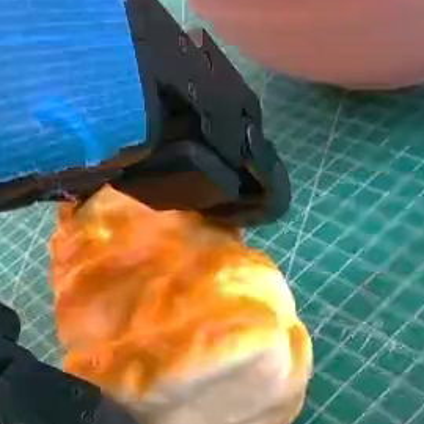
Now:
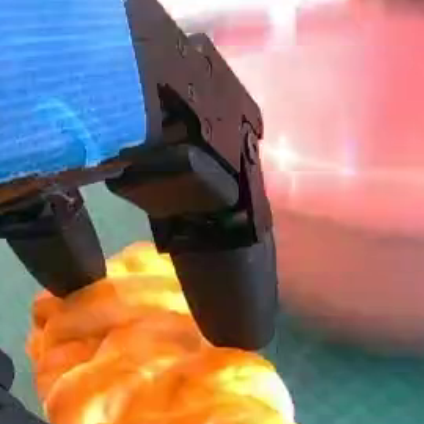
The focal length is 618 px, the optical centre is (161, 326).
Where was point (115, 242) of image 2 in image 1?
hidden
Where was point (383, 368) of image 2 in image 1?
[418, 97]
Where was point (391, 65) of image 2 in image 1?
out of view
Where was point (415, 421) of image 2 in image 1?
out of view
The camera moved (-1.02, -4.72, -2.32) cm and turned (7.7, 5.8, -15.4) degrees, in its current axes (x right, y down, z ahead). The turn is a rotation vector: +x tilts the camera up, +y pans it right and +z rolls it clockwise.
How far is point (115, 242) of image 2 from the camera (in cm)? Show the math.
Same point in image 1: hidden, so can't triangulate
Estimated depth ~ 36.5 cm
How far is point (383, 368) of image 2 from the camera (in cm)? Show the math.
Same point in image 1: (418, 97)
Lens distortion: small
With the camera's turn undone = (418, 97) rotated by (-7.7, -5.8, 15.4) degrees = (378, 255)
Parallax in y = 255 - 368 = -113 px
Pixels from centre = 255 - 326 = -71 px
Depth = (focal length * move down - pixels from centre * move ahead) / parallax = (618 * (-4.72) - (-71) * (-2.32)) / (-113) = (-2916.96 - 164.72) / (-113) = -3081.68 / (-113) = 27.3 cm
